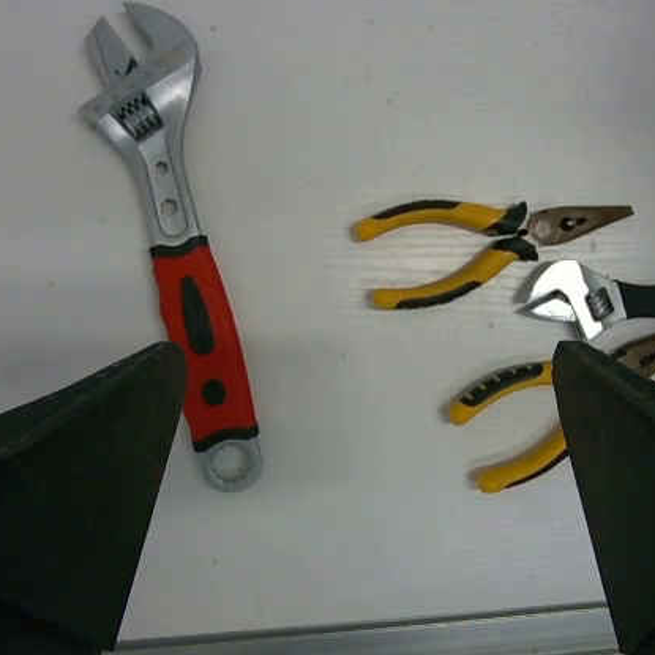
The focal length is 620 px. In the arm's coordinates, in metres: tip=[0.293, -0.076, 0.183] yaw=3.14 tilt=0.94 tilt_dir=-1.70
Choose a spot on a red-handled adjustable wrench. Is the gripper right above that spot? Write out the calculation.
Red-handled adjustable wrench: pixel (139, 112)
Spot straight below the gripper: (325, 333)
Error right in the image ≈ -0.093 m
Error up in the image ≈ 0.112 m
Image right, in the arm's axes = (cos(yaw), sin(yaw)) = (cos(3.14), sin(3.14)) = (-1.000, 0.002)
Image up, in the arm's axes = (-sin(yaw), cos(yaw)) = (-0.002, -1.000)
Move = error right × image right + error up × image up = -0.093 × (-1.000, 0.002) + 0.112 × (-0.002, -1.000) = (0.093, -0.112) m
New position = tip + move = (0.293, -0.076) + (0.093, -0.112) = (0.386, -0.188) m
Length of the move = √(0.093² + (-0.112)²) = 0.146 m
Lined up (within 0.02 m)? 0.146 ≥ 0.02, so no
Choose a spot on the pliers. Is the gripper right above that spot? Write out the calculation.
Pliers: pixel (524, 229)
Spot straight below the gripper: (325, 333)
Error right in the image ≈ 0.112 m
Error up in the image ≈ 0.056 m
Image right, in the arm's axes = (cos(yaw), sin(yaw)) = (cos(3.14), sin(3.14)) = (-1.000, 0.002)
Image up, in the arm's axes = (-sin(yaw), cos(yaw)) = (-0.002, -1.000)
Move = error right × image right + error up × image up = 0.112 × (-1.000, 0.002) + 0.056 × (-0.002, -1.000) = (-0.112, -0.056) m
New position = tip + move = (0.293, -0.076) + (-0.112, -0.056) = (0.181, -0.132) m
Length of the move = √((-0.112)² + (-0.056)²) = 0.125 m
Lined up (within 0.02 m)? 0.125 ≥ 0.02, so no
